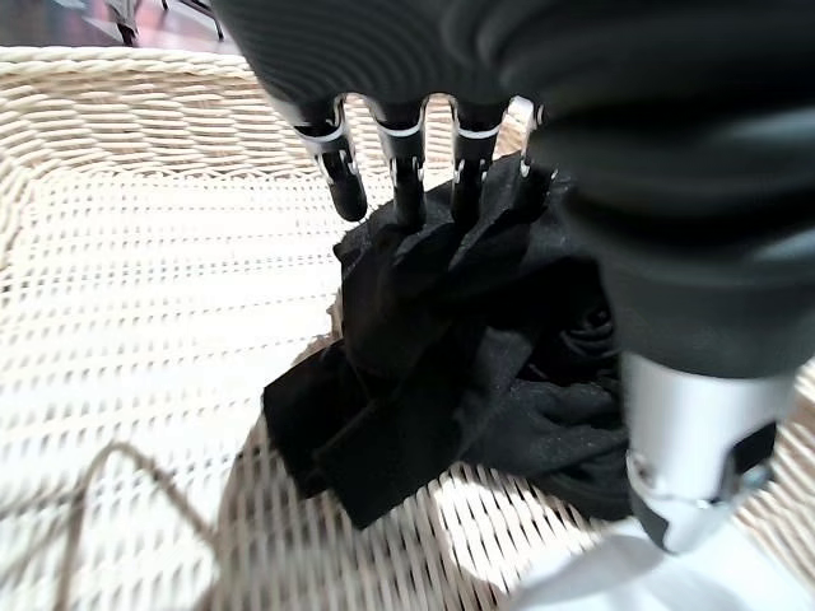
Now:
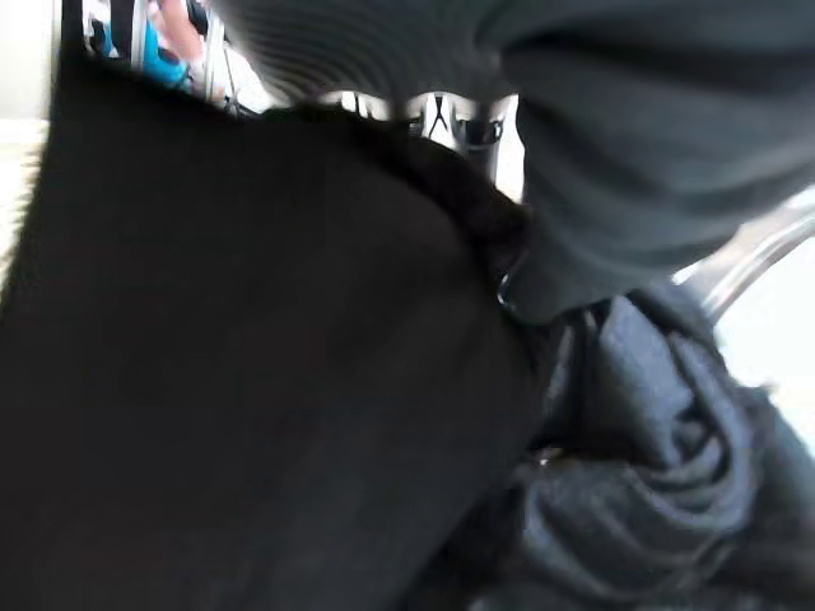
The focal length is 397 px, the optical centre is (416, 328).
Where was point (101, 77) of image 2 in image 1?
moved
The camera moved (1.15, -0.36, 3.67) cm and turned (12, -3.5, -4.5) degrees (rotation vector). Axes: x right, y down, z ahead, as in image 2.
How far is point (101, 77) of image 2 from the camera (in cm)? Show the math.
Same point in image 1: it moved, so can't triangulate
Depth ≈ 7.0 cm
